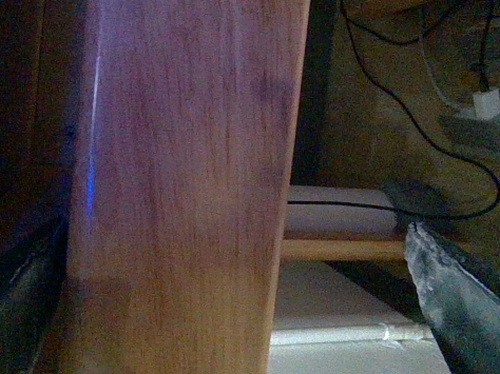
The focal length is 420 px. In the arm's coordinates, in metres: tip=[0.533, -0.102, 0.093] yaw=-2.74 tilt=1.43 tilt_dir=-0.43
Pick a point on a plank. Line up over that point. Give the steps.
Plank: at (188, 151)
Spot straight below the gripper: (235, 234)
Offset right in the picture ≈ 0.022 m (measured parallel to the ground, though from here the point appears left of the landing spot)
Offset up in the picture ≈ 0.013 m
Picture right, in the arm's axes = (cos(yaw), sin(yaw)) = (cos(-2.74), sin(-2.74)) = (-0.920, -0.391)
Picture up, in the arm's axes = (-sin(yaw), cos(yaw)) = (0.391, -0.920)
Move = offset right · picture right + offset up · picture up = 0.022 · (-0.920, -0.391) + 0.013 · (0.391, -0.920) = (-0.015, -0.021) m
New position = tip + move = (0.533, -0.102) + (-0.015, -0.021) = (0.518, -0.123) m
Length of the move = √((-0.015)² + (-0.021)²) = 0.026 m
Already lined up (within 0.02 m)? 0.026 ≥ 0.02, so no
